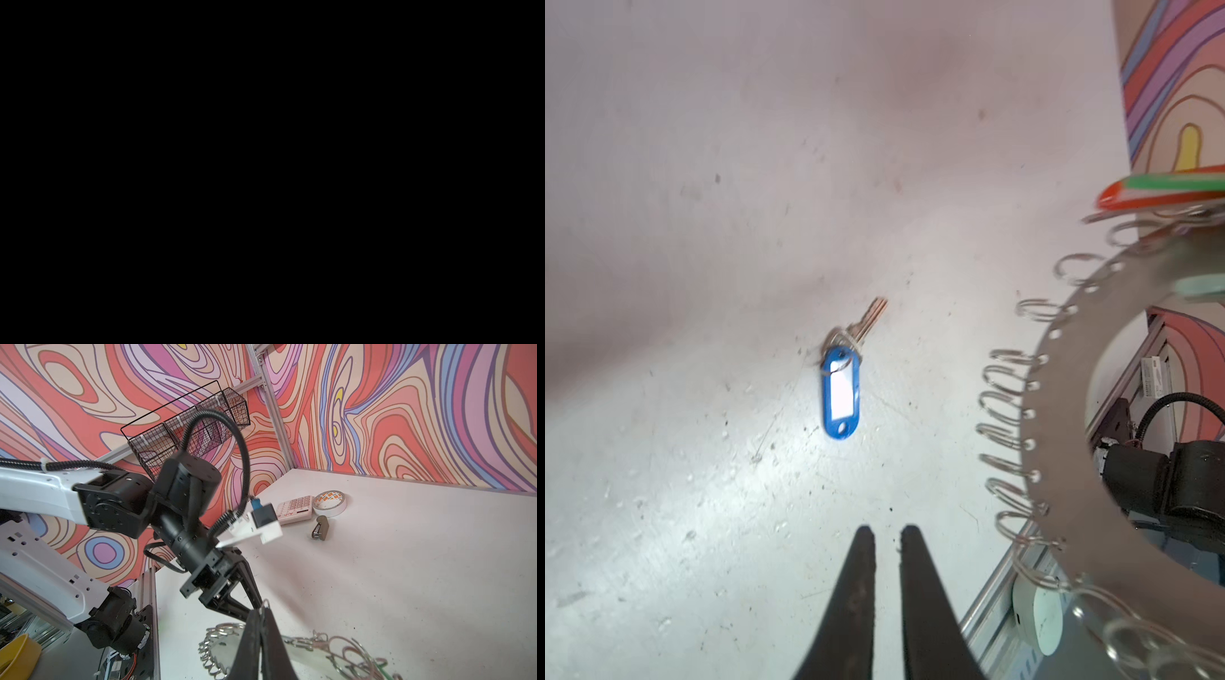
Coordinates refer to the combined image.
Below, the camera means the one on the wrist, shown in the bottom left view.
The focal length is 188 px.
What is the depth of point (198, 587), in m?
0.23
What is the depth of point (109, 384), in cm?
55.0
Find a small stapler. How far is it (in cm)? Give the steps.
Pixel: (320, 528)
Endpoints: (317, 539), (325, 516)
Size in the image = sqrt((325 - 317)^2 + (539 - 516)^2) = 24 px
True size: about 6.0 cm
Depth = focal length * true size / size in the image = 188 * 6.0 / 24 = 47.0 cm
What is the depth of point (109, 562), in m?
0.65
